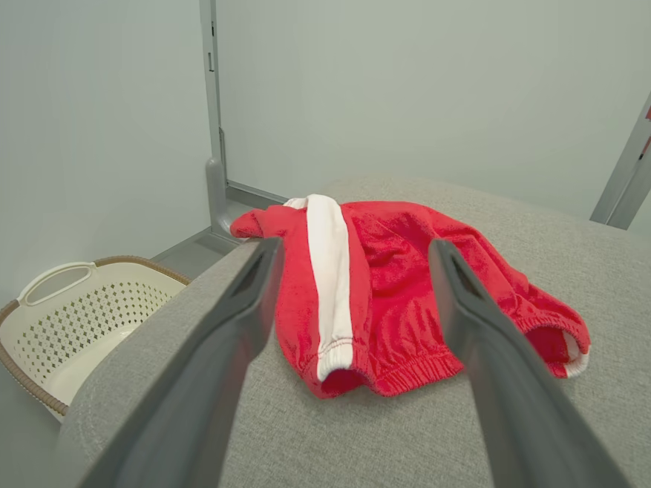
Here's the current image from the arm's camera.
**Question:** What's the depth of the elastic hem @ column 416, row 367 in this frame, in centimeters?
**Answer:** Around 22.8cm

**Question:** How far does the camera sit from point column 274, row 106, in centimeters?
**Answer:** Around 94.0cm

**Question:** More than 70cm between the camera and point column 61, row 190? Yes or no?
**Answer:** No

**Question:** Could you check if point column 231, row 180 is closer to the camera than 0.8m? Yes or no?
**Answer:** No

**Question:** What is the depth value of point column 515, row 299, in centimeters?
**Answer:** Around 24.7cm

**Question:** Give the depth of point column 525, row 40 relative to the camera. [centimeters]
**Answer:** Around 63.3cm

